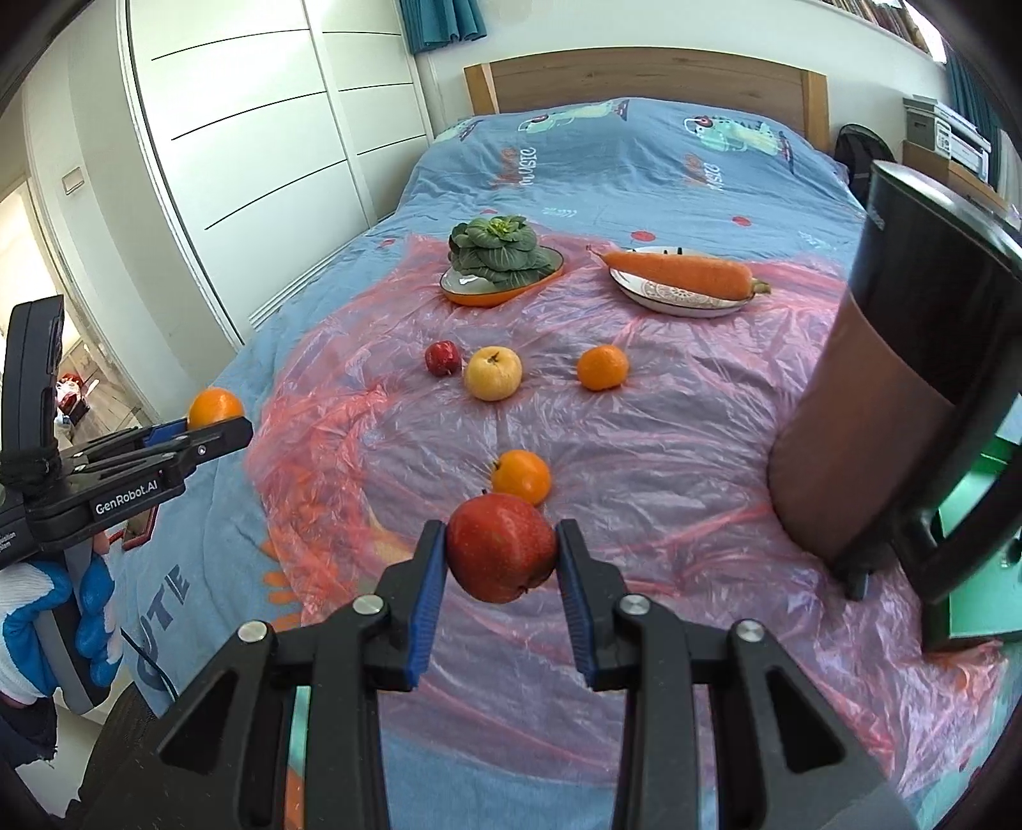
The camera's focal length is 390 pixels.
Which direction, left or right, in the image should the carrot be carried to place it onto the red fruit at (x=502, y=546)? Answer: Left
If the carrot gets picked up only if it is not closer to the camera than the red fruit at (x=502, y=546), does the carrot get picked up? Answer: Yes
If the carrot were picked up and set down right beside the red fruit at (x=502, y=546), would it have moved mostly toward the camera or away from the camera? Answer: Toward the camera
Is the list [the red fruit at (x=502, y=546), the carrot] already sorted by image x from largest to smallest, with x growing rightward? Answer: No
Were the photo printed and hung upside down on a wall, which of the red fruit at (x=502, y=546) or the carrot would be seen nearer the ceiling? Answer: The red fruit
